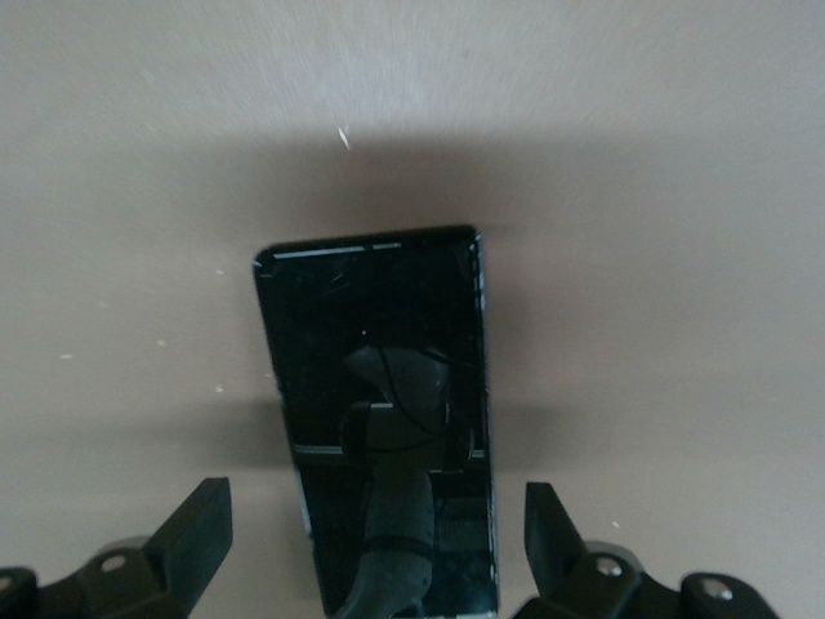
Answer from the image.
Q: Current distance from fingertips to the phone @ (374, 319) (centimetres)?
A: 6 cm
